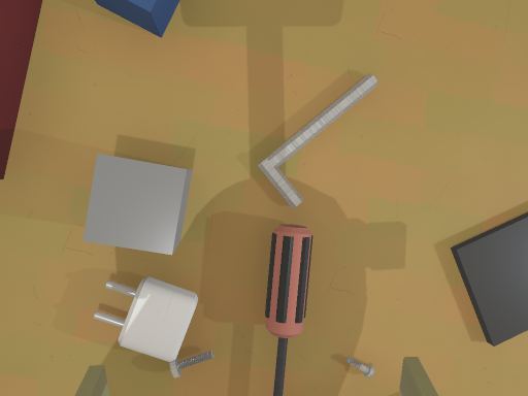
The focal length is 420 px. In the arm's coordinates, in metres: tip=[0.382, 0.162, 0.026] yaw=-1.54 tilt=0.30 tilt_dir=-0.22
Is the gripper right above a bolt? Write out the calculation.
Bolt: pixel (188, 362)
Spot straight below the gripper: (239, 281)
Gap right in the image ≈ -0.031 m
Gap up in the image ≈ -0.046 m
Image right, in the arm's axes = (cos(yaw), sin(yaw)) = (cos(-1.54), sin(-1.54)) = (0.031, -1.000)
Image up, in the arm's axes = (-sin(yaw), cos(yaw)) = (1.000, 0.031)
Move = gap right × image right + gap up × image up = -0.031 × (0.031, -1.000) + (-0.046) × (1.000, 0.031) = (-0.047, 0.030) m
Target = tip + move = (0.382, 0.162) + (-0.047, 0.030) = (0.335, 0.192) m
Length of the move = √((-0.047)² + 0.030²) = 0.056 m
Lined up (within 0.02 m)? 0.056 ≥ 0.02, so no
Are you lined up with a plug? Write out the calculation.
Plug: pixel (154, 318)
Spot straight below the gripper: (239, 281)
Gap right in the image ≈ -0.048 m
Gap up in the image ≈ -0.014 m
Image right, in the arm's axes = (cos(yaw), sin(yaw)) = (cos(-1.54), sin(-1.54)) = (0.031, -1.000)
Image up, in the arm's axes = (-sin(yaw), cos(yaw)) = (1.000, 0.031)
Move = gap right × image right + gap up × image up = -0.048 × (0.031, -1.000) + (-0.014) × (1.000, 0.031) = (-0.015, 0.048) m
Target = tip + move = (0.382, 0.162) + (-0.015, 0.048) = (0.367, 0.210) m
Length of the move = √((-0.015)² + 0.048²) = 0.050 m
Lined up (within 0.02 m)? 0.050 ≥ 0.02, so no
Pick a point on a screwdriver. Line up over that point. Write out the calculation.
Screwdriver: pixel (287, 290)
Spot straight below the gripper: (239, 281)
Gap right in the image ≈ 0.026 m
Gap up in the image ≈ -0.001 m
Image right, in the arm's axes = (cos(yaw), sin(yaw)) = (cos(-1.54), sin(-1.54)) = (0.031, -1.000)
Image up, in the arm's axes = (-sin(yaw), cos(yaw)) = (1.000, 0.031)
Move = gap right × image right + gap up × image up = 0.026 × (0.031, -1.000) + (-0.001) × (1.000, 0.031) = (0.000, -0.026) m
Target = tip + move = (0.382, 0.162) + (0.000, -0.026) = (0.382, 0.136) m
Length of the move = √(0.000² + (-0.026)²) = 0.026 m
Lined up before the move (within 0.02 m)? 0.026 ≥ 0.02, so no
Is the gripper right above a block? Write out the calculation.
Block: pixel (137, 204)
Spot straight below the gripper: (239, 281)
Gap right in the image ≈ -0.051 m
Gap up in the image ≈ 0.052 m
Image right, in the arm's axes = (cos(yaw), sin(yaw)) = (cos(-1.54), sin(-1.54)) = (0.031, -1.000)
Image up, in the arm's axes = (-sin(yaw), cos(yaw)) = (1.000, 0.031)
Move = gap right × image right + gap up × image up = -0.051 × (0.031, -1.000) + 0.052 × (1.000, 0.031) = (0.050, 0.053) m
Target = tip + move = (0.382, 0.162) + (0.050, 0.053) = (0.432, 0.215) m
Length of the move = √(0.050² + 0.053²) = 0.073 m
Lined up (within 0.02 m)? 0.073 ≥ 0.02, so no
